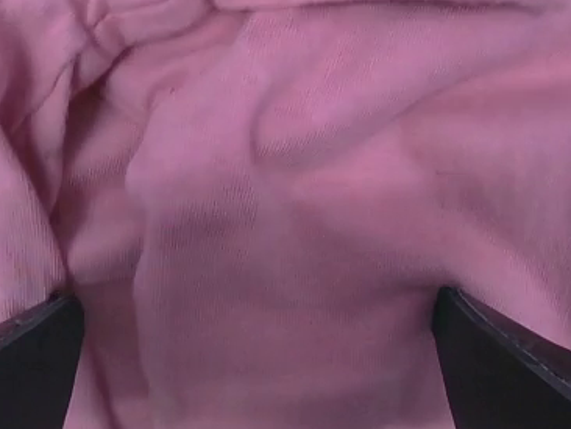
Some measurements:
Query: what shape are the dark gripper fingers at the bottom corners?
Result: They're tapered, narrowing to rounded tips.
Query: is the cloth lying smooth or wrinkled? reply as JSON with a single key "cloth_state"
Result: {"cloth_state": "wrinkled"}
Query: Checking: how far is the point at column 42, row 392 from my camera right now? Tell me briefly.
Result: About 4.8 inches from the camera.
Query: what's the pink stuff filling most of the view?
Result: It's a piece of soft, fine-ribbed fabric, probably a garment.
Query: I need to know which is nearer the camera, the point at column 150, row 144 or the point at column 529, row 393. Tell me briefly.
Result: The point at column 529, row 393 is closest.
